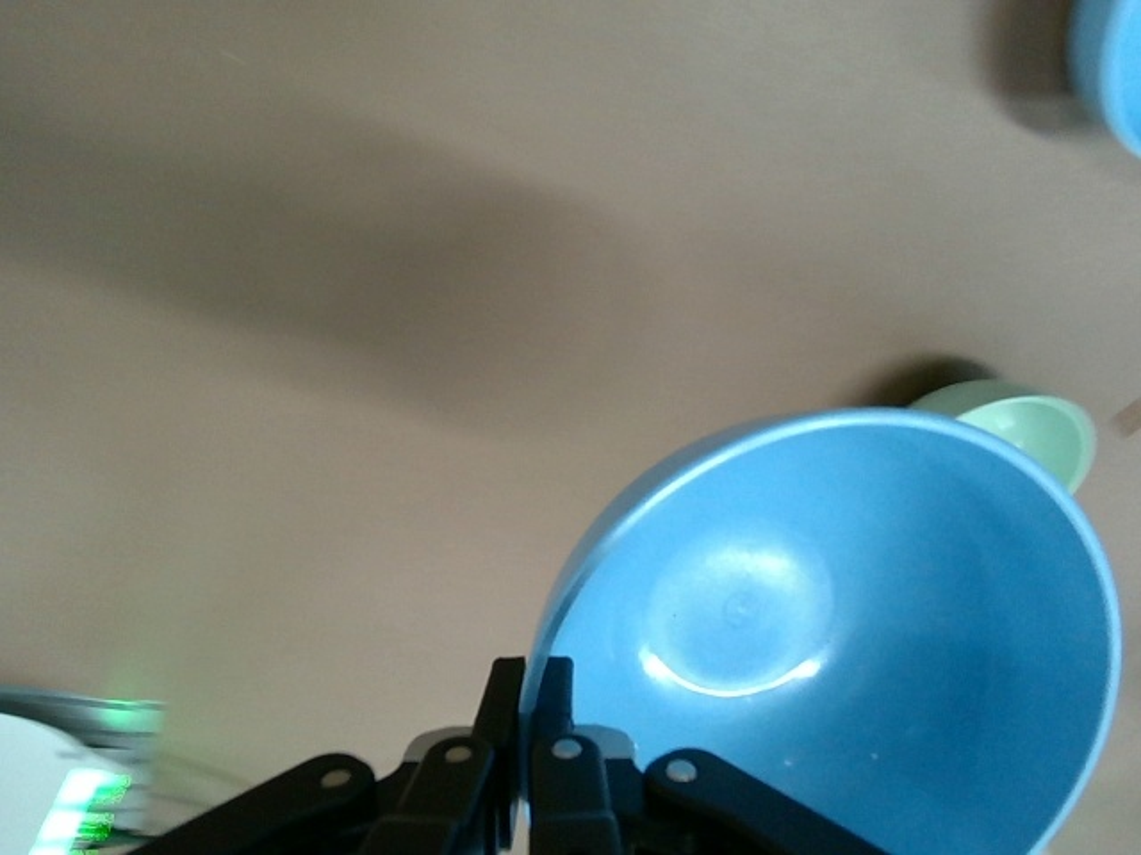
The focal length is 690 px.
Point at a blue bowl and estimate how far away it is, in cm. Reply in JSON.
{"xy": [858, 604], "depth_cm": 18.3}
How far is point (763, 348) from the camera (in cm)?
40.2
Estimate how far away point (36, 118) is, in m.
0.285
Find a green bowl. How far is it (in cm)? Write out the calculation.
Position in the image: (1052, 428)
Endpoints: (956, 385), (1092, 457)
Apparent span = √((1092 - 956)² + (457 - 385)²) = 154 px
Physical span ≈ 9.5 cm
Depth = focal length × physical span / apparent span = 690 × 9.5 / 154 = 42.6 cm
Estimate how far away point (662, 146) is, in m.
0.328
